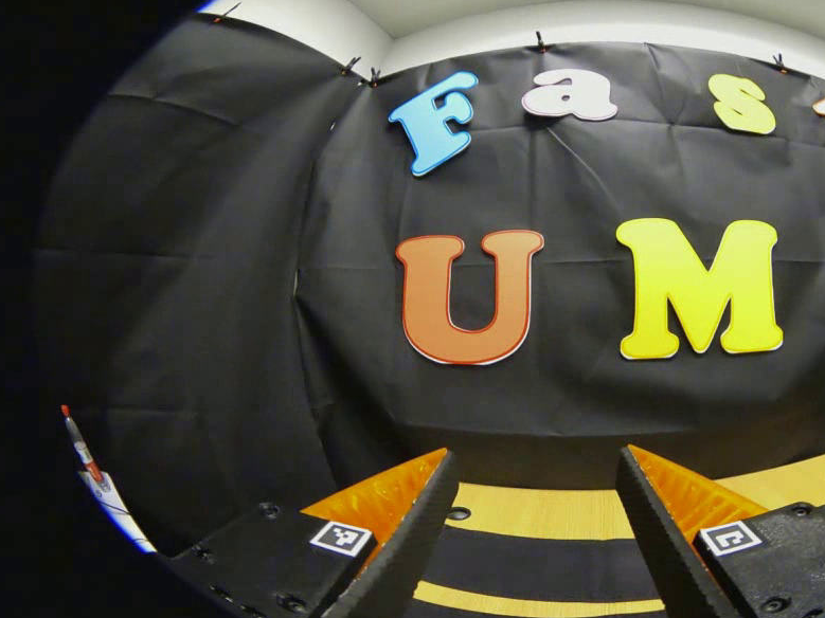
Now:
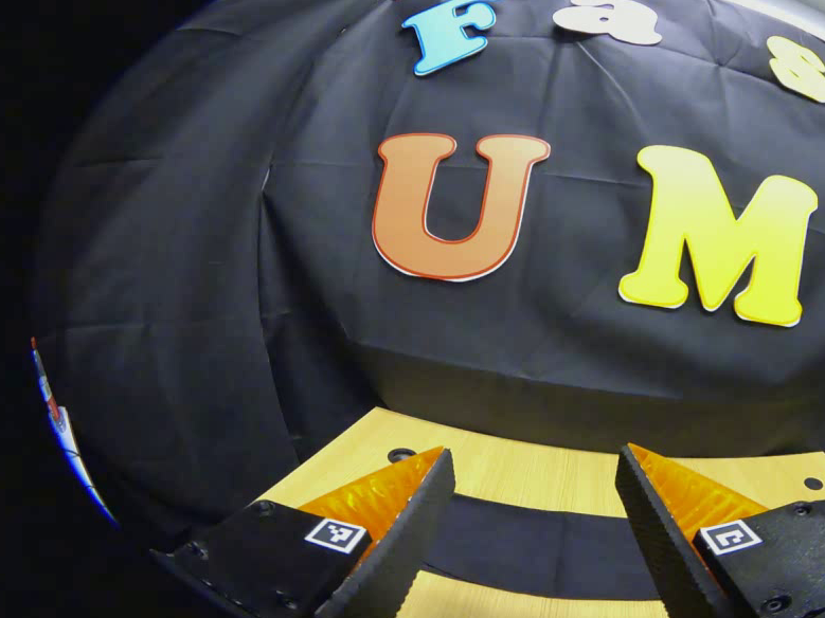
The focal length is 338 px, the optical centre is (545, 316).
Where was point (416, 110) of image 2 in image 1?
[422, 212]
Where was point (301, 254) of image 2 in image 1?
[338, 345]
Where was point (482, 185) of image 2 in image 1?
[492, 279]
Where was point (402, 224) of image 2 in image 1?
[430, 320]
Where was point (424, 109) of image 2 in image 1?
[428, 210]
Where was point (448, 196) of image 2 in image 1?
[465, 291]
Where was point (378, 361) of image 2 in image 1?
[422, 439]
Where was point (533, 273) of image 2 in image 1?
[547, 348]
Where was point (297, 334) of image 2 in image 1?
[336, 419]
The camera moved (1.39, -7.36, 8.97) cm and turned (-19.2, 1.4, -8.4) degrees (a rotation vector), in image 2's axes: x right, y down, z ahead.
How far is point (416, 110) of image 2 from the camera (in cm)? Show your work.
Match in image 1: (422, 212)
Lens distortion: too large to triangulate
Estimated depth ~ 50.8 cm
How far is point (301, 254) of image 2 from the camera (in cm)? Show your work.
Match in image 1: (338, 345)
Lens distortion: too large to triangulate
Estimated depth ~ 53.9 cm
